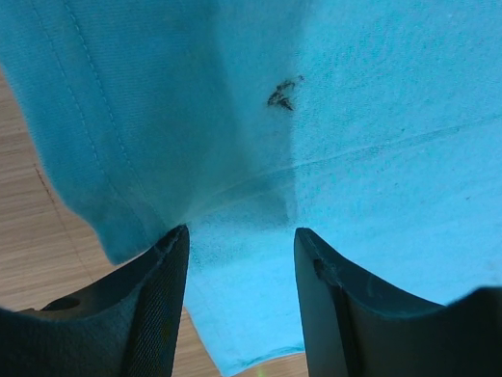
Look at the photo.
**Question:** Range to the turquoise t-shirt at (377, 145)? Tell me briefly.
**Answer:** It's about 5.4 in away.

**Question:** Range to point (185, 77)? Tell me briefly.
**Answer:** It's about 4.1 in away.

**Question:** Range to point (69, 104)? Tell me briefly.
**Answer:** It's about 4.1 in away.

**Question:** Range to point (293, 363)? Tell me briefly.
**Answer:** It's about 12.0 in away.

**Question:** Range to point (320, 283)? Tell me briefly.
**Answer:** It's about 3.8 in away.

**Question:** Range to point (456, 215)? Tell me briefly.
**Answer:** It's about 7.2 in away.

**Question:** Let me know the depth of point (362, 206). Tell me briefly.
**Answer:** 6.4 in.

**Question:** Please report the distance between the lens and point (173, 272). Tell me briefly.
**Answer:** Close to 4.5 in.

